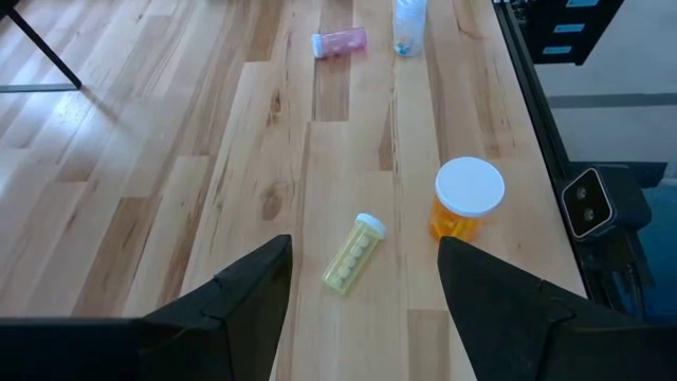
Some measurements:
Which direction should the upright orange bottle near (467, 199) be pushed, away from the camera or toward the camera, so it ends up the same distance from the lens as the pink bottle near (339, 42)? -> away from the camera
Would a line sliding down from the top of the photo reach the yellow-green bottle near (353, 252) before the pink bottle near (339, 42)? -> no
To focus on the upright orange bottle near (467, 199) instead of the pink bottle near (339, 42), should a photographer set the lens nearer or farther? -> nearer
Would a gripper moving from the pink bottle near (339, 42) to the upright orange bottle near (467, 199) need to go rightward in the frame? -> yes
If the robot must leave behind whichever item appears nearer the bottom of the photo, which of the pink bottle near (339, 42) or the yellow-green bottle near (353, 252) does it take? -> the pink bottle
